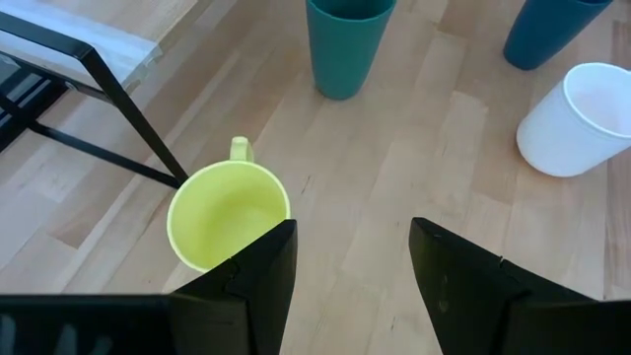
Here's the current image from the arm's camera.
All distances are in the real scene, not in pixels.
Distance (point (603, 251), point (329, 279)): 275 mm.
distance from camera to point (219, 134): 358 mm.
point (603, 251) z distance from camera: 314 mm.
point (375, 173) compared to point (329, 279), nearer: Point (329, 279).
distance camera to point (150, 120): 363 mm.
